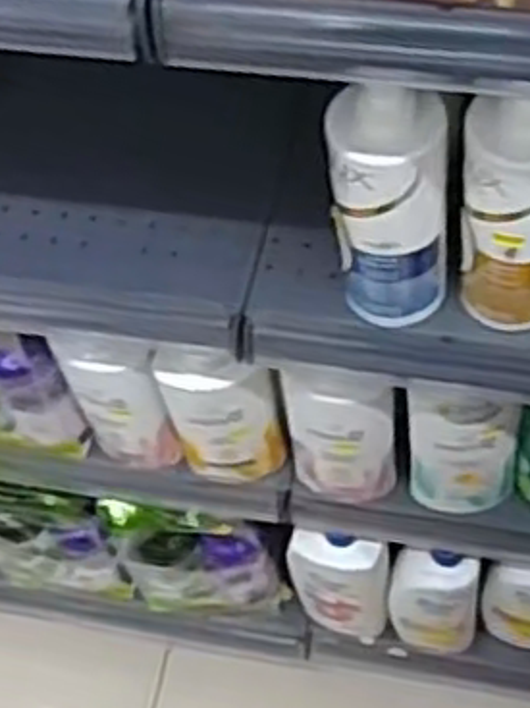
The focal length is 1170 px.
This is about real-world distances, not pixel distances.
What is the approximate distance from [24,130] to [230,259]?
29.0cm

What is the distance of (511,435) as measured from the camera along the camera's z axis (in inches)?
39.81

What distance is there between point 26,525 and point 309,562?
1.036 ft

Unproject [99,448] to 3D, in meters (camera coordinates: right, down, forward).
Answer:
(-0.164, 0.093, 1.192)

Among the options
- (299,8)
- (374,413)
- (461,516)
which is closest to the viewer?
(299,8)

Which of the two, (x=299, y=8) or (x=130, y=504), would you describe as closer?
(x=299, y=8)

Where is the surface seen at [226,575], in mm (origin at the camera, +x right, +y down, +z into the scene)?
(-42, 247, 1344)

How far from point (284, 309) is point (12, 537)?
0.599 meters

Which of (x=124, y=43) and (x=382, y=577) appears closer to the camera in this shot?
(x=124, y=43)

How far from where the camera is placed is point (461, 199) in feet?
2.515

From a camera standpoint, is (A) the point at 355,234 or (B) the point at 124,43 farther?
(A) the point at 355,234

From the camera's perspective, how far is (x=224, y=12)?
592 mm

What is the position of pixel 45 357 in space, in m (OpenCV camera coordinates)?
(-0.195, 0.002, 1.060)

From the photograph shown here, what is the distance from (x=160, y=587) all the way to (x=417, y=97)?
33.00 inches

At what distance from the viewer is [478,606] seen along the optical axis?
1309mm

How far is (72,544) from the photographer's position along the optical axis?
1.326m

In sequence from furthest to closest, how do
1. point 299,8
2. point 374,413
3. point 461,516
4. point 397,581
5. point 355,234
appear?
point 397,581
point 461,516
point 374,413
point 355,234
point 299,8

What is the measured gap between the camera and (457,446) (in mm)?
1007

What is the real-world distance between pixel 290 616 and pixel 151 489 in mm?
299

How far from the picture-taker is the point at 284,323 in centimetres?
87.4

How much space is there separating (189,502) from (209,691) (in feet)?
1.243

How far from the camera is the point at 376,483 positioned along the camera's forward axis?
3.672 ft

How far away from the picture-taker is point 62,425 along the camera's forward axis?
115.5 cm
